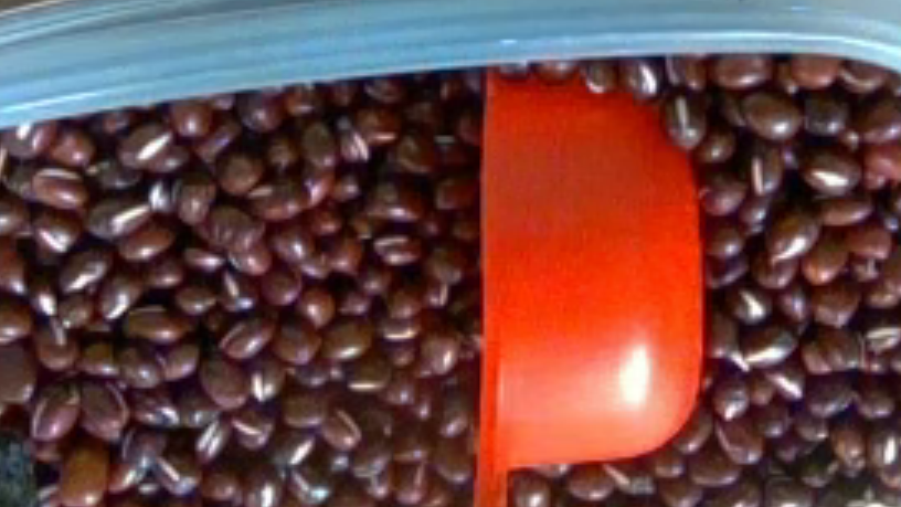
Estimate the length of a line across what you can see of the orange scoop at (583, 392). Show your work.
Real size ~ 2.9 cm
Edge pixels: (481, 389), (692, 396)
Apparent size = sqrt((692 - 481)**2 + (396 - 389)**2) = 211 px
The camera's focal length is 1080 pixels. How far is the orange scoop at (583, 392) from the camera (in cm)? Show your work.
Depth = focal length * real size / apparent size = 1080 * 2.9 / 211 = 14.8 cm
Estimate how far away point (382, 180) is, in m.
0.150
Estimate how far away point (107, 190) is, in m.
0.144
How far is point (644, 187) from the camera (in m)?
0.140
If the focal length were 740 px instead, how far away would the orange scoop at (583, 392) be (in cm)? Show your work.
Depth = focal length * real size / apparent size = 740 * 2.9 / 211 = 10.2 cm
